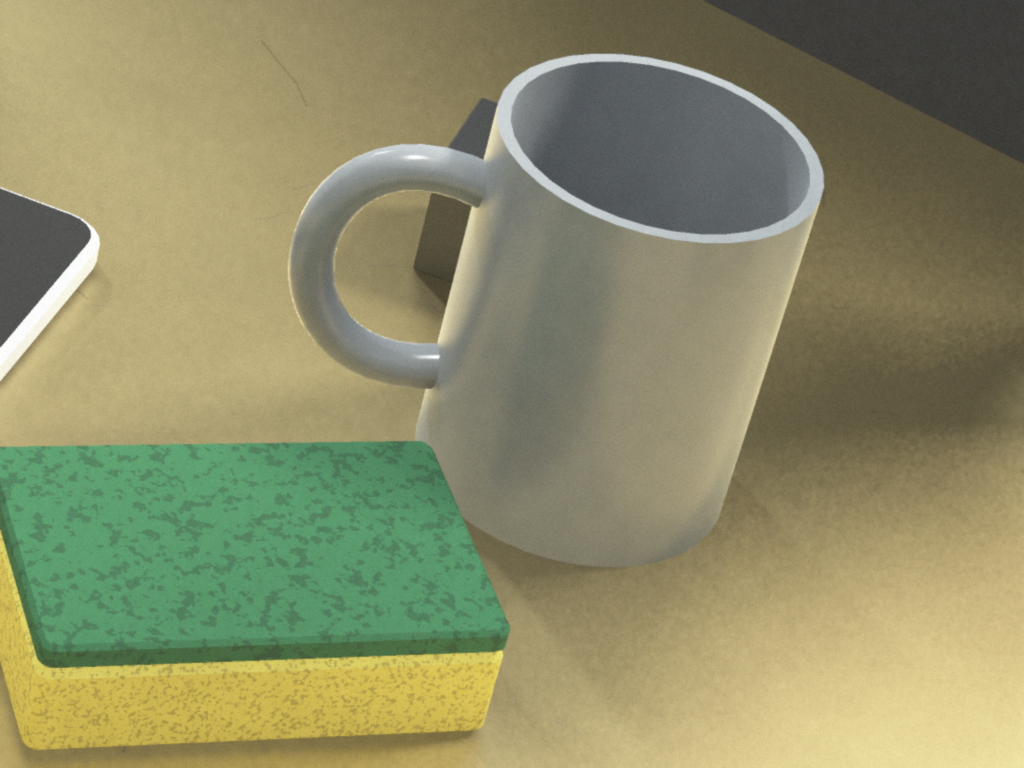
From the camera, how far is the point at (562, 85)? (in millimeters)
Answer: 778 mm
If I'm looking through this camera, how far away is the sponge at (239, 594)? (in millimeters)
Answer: 701 mm
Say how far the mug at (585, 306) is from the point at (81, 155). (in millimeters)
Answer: 176 mm
